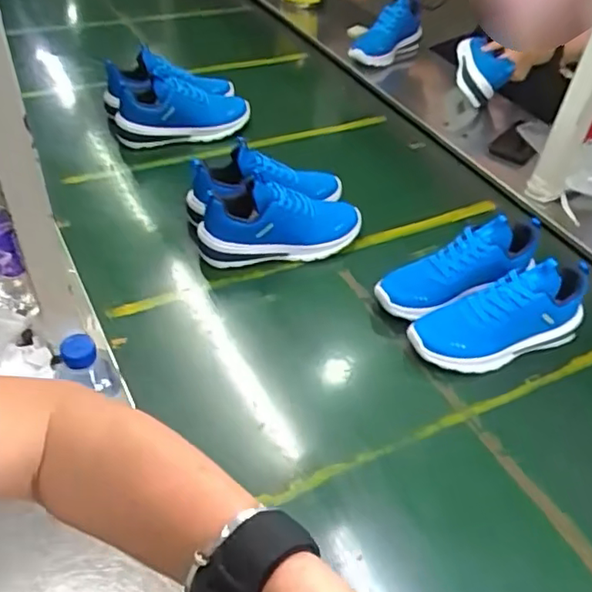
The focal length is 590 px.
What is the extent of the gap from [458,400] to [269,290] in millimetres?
307

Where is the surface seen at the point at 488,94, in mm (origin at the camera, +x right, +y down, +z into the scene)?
(404, -424, 1244)

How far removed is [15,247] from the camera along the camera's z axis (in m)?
0.701

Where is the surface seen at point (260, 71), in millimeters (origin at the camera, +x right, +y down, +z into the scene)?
(-82, -517, 1362)

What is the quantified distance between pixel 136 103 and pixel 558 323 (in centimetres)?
78.5

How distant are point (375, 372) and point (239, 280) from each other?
0.797 ft

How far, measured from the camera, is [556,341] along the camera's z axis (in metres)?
0.830

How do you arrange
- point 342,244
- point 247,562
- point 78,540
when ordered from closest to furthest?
point 247,562, point 78,540, point 342,244

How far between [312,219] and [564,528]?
0.522m

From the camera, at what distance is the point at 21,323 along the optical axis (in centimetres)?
69.6

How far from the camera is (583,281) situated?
0.793m

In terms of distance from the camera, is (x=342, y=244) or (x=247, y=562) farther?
(x=342, y=244)

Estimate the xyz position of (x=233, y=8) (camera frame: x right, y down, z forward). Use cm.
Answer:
(-15.5, -71.2, 146.4)

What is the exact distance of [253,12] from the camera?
4.688 ft

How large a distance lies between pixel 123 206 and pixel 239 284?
286mm

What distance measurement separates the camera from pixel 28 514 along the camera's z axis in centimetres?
57.7

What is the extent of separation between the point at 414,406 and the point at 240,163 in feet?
1.413

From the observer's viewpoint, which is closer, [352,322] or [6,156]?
[6,156]

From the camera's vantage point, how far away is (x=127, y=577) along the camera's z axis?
0.561 m

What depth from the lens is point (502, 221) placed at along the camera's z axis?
2.741 ft

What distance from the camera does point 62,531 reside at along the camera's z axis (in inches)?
22.67

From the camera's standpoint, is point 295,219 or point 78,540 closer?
point 78,540

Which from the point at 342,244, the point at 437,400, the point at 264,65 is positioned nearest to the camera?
the point at 437,400
